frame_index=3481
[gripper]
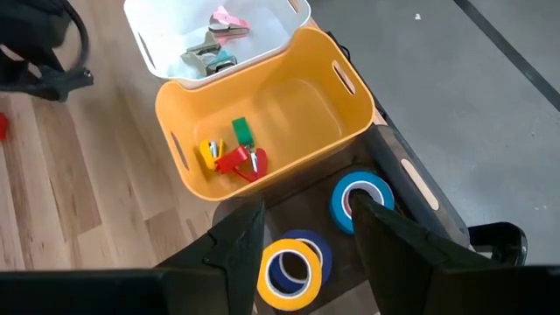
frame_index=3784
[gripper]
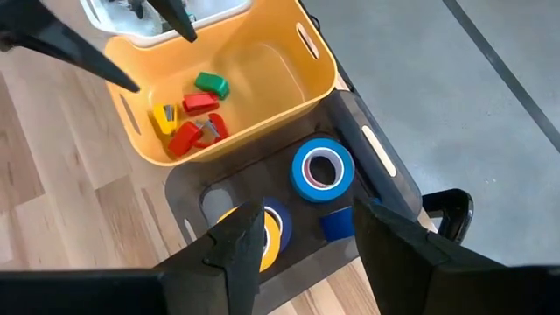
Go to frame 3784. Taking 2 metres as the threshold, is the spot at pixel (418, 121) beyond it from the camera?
Nope
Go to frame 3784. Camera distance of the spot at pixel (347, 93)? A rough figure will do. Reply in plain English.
It's 0.27 metres away.
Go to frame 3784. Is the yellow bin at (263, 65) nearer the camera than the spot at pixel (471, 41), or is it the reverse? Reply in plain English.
The yellow bin at (263, 65) is nearer the lens.
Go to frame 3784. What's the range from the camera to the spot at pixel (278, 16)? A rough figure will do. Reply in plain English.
Roughly 0.32 metres from the viewpoint.
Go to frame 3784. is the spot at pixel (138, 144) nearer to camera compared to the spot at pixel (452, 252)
Nope
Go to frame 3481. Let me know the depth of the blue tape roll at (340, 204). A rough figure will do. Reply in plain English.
It's about 0.28 metres away.
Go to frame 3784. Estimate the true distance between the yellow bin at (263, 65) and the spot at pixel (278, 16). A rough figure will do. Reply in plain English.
I'd say 0.06 metres.
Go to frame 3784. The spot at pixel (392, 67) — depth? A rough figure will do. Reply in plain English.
I'd say 1.42 metres.
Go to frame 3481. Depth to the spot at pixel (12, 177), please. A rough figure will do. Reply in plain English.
Approximately 0.34 metres.
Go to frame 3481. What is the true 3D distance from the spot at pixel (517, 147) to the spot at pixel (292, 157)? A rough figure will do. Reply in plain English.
That's roughly 1.42 metres.
